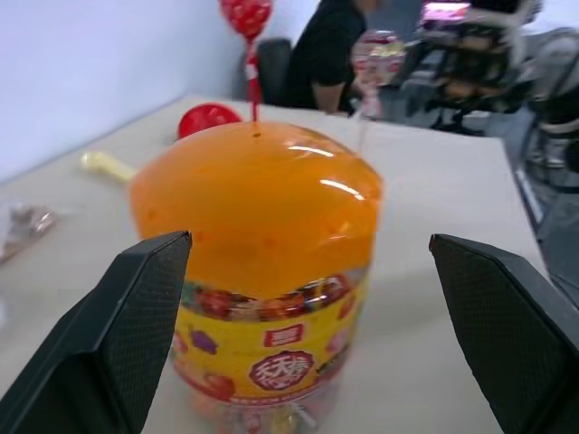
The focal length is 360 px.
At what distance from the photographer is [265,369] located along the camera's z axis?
174 millimetres

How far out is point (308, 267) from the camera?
0.482ft

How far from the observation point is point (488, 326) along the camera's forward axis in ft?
0.244

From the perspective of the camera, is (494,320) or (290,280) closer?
(494,320)

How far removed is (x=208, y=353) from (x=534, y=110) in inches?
16.17

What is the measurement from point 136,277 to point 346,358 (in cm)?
17.8

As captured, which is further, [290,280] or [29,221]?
[29,221]

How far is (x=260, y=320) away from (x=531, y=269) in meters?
0.109

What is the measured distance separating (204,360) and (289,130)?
127 mm

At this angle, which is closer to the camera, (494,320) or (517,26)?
(494,320)

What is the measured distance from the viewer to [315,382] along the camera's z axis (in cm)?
19.6

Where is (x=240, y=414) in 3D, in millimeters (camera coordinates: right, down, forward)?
(-30, 118, 211)

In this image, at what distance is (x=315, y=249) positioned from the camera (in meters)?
0.144

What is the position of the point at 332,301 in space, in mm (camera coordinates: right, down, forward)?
(20, 39, 165)

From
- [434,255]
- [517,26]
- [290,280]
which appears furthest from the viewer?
[517,26]

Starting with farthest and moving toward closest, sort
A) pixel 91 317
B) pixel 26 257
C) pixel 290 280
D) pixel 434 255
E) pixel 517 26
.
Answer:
pixel 26 257, pixel 517 26, pixel 290 280, pixel 434 255, pixel 91 317

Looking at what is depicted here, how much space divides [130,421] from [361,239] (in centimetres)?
11.3

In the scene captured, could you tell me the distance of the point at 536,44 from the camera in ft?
1.053

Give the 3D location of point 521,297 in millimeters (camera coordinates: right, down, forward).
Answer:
(42, 15, 65)

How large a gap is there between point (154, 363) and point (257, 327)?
86 mm

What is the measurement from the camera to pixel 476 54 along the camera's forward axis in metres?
0.283

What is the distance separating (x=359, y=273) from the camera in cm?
17.1

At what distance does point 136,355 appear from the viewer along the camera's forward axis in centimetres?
6.5
